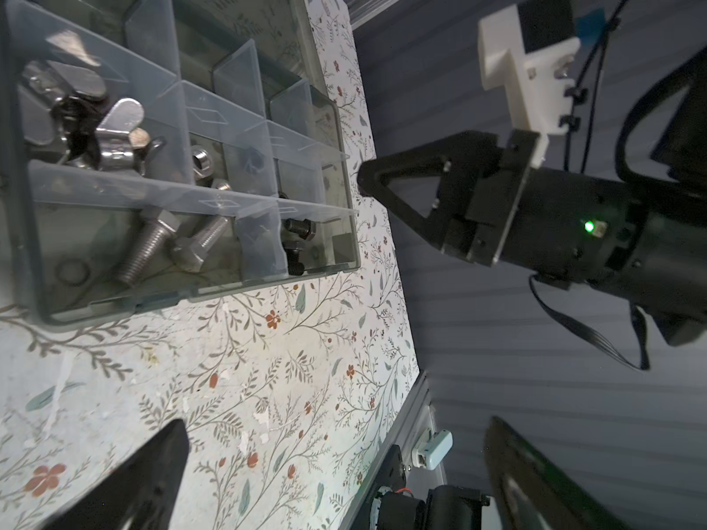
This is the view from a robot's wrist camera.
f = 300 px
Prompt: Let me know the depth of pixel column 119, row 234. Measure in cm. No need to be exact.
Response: approx. 19 centimetres

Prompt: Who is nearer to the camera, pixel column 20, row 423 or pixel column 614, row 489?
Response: pixel column 20, row 423

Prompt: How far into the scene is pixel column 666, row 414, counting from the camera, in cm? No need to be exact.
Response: approx. 50 centimetres

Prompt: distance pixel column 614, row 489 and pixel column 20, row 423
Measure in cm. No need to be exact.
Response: approx. 81 centimetres

